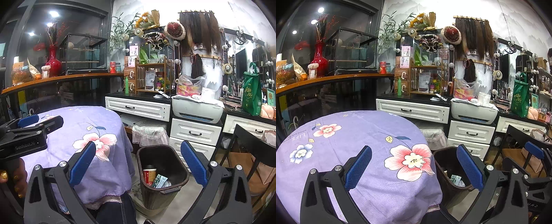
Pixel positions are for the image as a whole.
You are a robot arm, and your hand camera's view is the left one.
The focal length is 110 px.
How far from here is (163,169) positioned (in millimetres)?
607

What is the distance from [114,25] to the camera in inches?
49.35

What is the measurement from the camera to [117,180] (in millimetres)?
282

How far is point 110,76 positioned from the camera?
1428 millimetres

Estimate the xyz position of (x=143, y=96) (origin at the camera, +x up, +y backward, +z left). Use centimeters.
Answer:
(13.8, -98.2, -5.1)

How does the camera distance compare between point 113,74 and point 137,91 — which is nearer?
point 137,91

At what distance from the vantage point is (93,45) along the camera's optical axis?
1338 mm

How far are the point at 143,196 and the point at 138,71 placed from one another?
122.9 centimetres

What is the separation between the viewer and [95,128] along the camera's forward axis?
0.428m

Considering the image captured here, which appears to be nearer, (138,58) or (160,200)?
(160,200)

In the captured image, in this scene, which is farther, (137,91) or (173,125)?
(137,91)

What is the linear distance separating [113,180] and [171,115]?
697mm

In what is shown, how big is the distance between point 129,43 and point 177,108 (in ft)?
3.733

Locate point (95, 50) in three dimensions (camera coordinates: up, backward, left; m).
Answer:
(1.016, -1.439, 0.717)

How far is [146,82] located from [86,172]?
41.39 inches

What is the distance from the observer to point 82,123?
1.579ft

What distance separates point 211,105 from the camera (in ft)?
1.968
